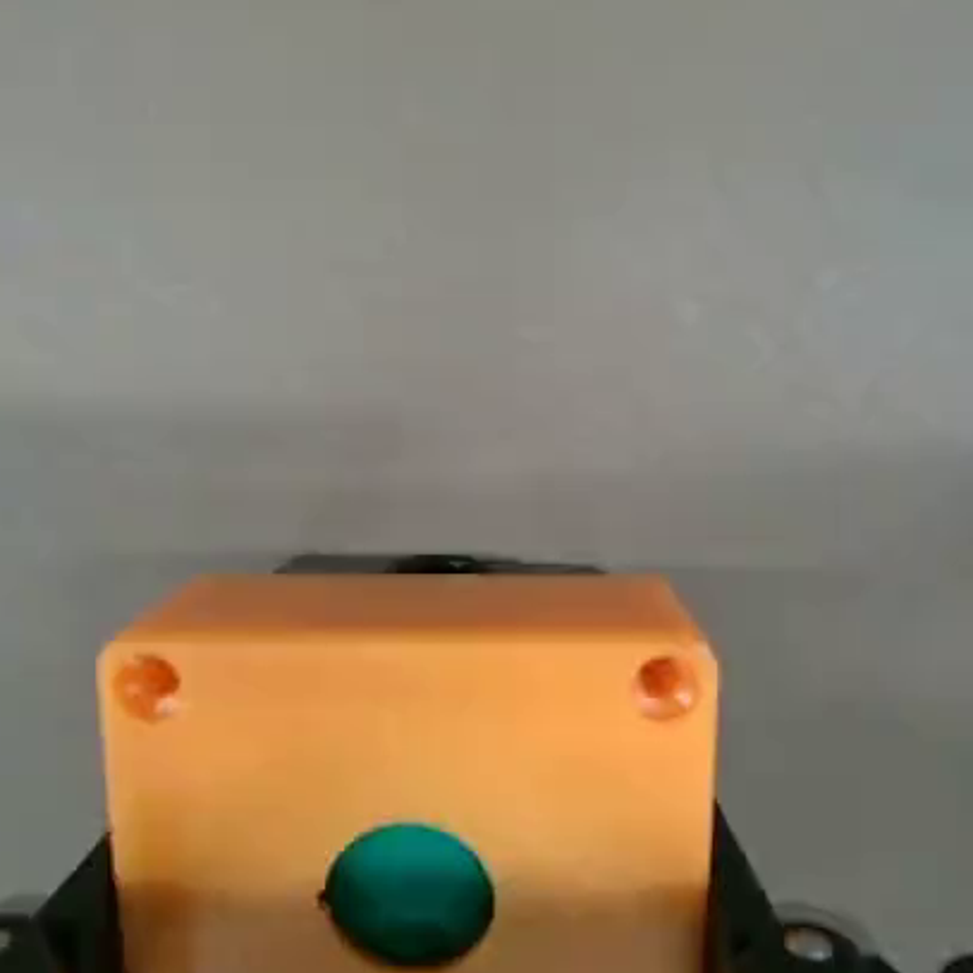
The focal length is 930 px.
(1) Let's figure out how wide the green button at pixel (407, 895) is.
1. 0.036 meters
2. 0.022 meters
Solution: 2
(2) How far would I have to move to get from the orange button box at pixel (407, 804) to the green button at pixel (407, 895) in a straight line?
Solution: 0.013 meters.
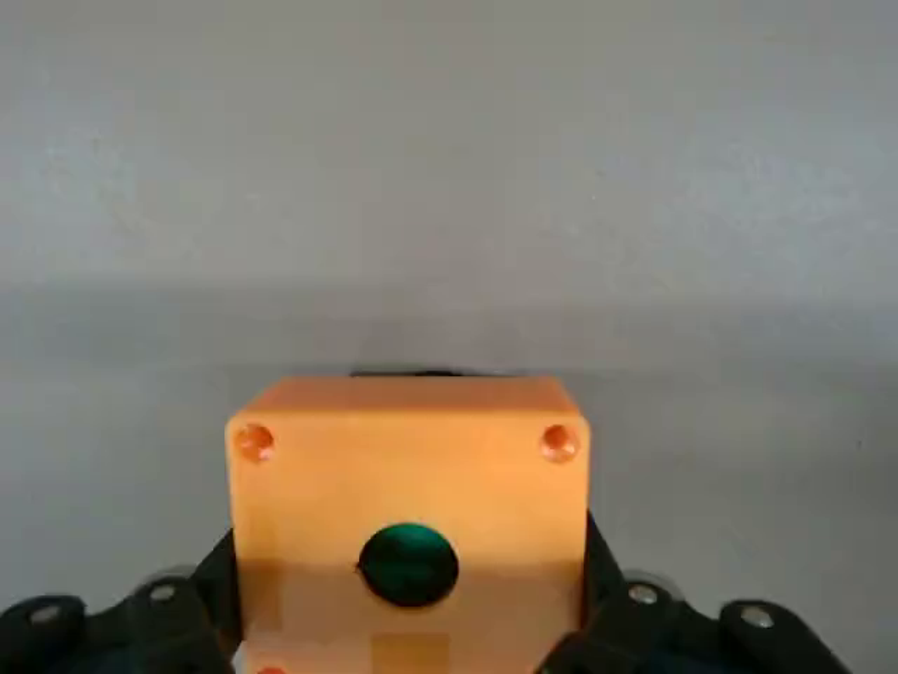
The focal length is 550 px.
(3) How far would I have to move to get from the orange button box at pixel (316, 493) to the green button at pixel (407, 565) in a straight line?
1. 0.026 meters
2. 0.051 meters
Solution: 1
